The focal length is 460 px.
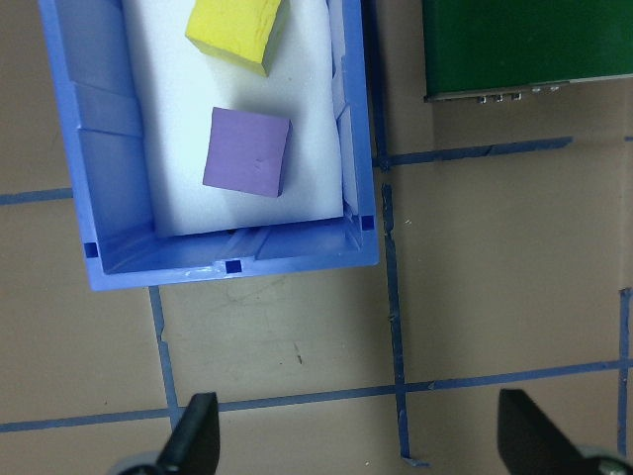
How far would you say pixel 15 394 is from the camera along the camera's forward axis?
478 millimetres

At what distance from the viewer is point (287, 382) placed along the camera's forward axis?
1.574ft

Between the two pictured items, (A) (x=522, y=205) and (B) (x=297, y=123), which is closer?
(B) (x=297, y=123)

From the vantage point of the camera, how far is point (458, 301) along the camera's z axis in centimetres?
46.7

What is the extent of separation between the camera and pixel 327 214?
1.355 feet

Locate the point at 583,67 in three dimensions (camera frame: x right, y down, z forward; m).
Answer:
(0.207, -0.134, 0.360)

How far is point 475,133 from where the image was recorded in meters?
0.43

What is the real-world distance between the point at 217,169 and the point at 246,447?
12.38 inches

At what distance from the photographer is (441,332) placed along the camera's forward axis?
47.3cm

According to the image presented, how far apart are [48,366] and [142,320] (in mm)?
113

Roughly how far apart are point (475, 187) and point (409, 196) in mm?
64

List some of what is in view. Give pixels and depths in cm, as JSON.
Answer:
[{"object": "purple block", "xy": [247, 152], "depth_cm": 34.5}]

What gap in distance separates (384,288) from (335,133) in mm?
164

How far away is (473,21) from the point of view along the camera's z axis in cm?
35.3

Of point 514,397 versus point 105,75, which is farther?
point 105,75

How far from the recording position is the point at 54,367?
47.3 cm

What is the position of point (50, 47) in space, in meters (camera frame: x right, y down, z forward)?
(-0.171, -0.121, 0.289)

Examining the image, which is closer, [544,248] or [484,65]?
[484,65]
